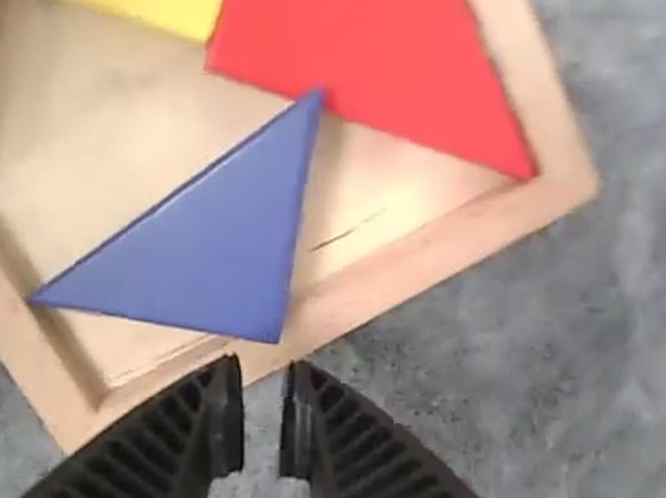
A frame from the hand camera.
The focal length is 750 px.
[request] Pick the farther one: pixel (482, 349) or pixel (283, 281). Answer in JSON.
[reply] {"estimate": "pixel (482, 349)"}
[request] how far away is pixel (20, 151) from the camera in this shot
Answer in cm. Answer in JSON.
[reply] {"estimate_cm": 14.1}
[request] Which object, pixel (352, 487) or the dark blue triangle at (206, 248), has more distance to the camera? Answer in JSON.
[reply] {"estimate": "dark blue triangle at (206, 248)"}
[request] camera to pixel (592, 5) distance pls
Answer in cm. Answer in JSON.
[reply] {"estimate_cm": 16.8}
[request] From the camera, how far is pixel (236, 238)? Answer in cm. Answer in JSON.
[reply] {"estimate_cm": 15.0}
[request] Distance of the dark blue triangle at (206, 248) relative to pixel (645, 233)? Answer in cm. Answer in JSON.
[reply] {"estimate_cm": 10.2}
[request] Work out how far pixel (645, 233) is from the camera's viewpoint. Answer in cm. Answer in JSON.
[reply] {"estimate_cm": 18.1}
